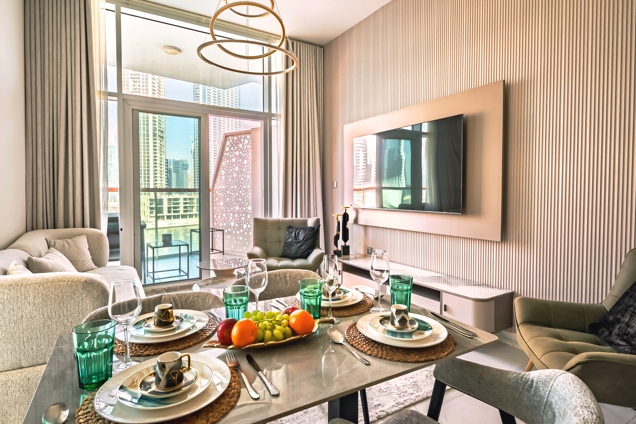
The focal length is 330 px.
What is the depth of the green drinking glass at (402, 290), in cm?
126.2
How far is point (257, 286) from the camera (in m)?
1.095
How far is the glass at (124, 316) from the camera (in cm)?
82.4
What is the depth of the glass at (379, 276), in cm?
126.7
